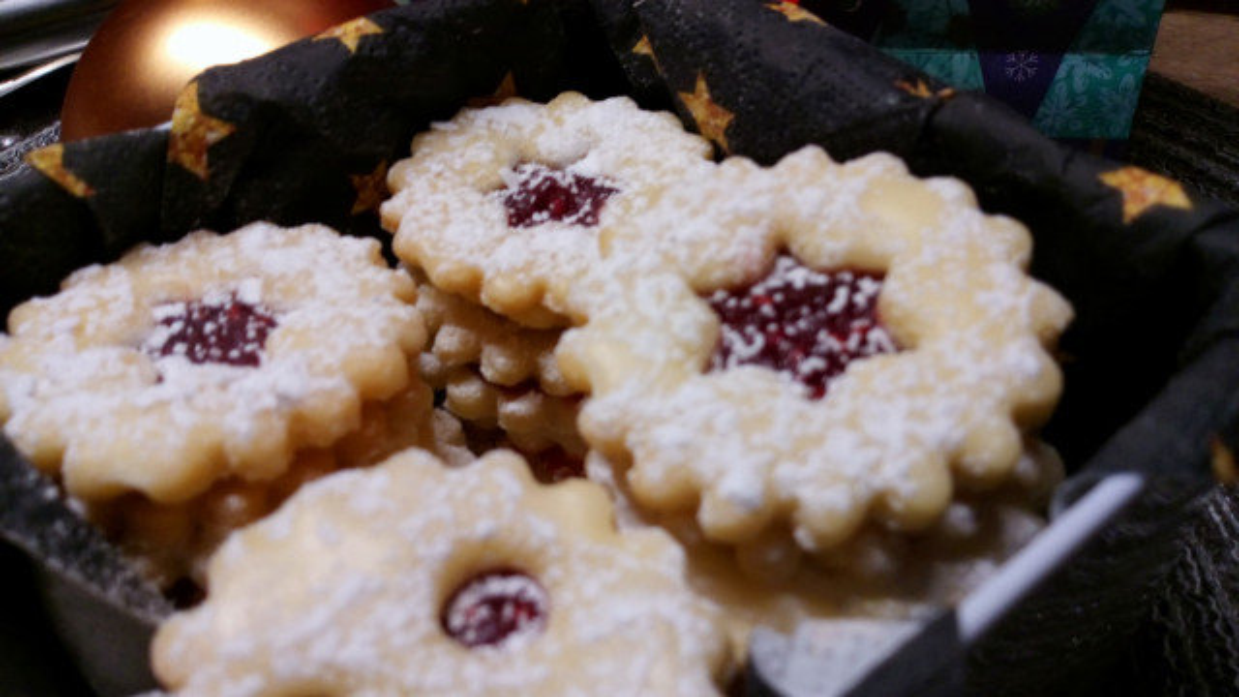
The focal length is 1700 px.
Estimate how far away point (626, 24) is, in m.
0.22
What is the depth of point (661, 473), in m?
0.16
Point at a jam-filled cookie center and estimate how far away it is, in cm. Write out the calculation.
Pixel: (802, 324)
Endpoints: (723, 328), (879, 320)
Size in the image = √((879 - 723)² + (328 - 320)²) = 156 px
Actual size ≈ 1.6 cm
Distance = focal length × actual size / size in the image = 1700 × 1.6 / 156 = 17.4 cm
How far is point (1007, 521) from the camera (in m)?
0.17
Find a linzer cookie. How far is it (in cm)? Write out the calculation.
Pixel: (823, 359)
Endpoints: (583, 413), (1063, 304)
Size in the image = √((1063 - 583)² + (413 - 304)²) = 492 px
Actual size ≈ 4.9 cm
Distance = focal length × actual size / size in the image = 1700 × 4.9 / 492 = 16.9 cm
